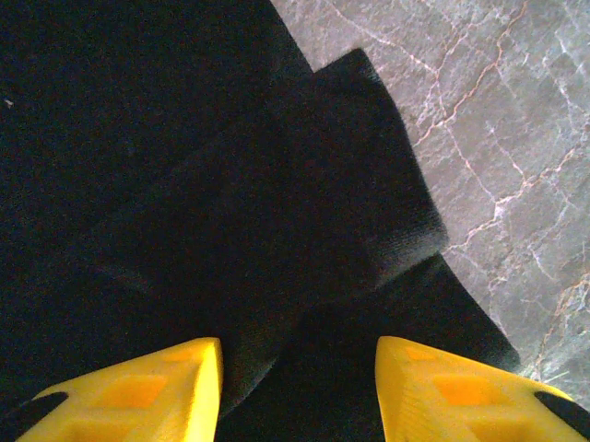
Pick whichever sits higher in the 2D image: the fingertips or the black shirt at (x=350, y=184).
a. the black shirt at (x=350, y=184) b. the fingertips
a
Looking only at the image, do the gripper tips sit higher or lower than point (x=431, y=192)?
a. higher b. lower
b
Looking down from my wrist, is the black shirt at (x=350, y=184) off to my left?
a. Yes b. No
b
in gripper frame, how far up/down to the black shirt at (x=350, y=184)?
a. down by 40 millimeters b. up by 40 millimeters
b
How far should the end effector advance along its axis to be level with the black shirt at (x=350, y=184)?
18 millimeters
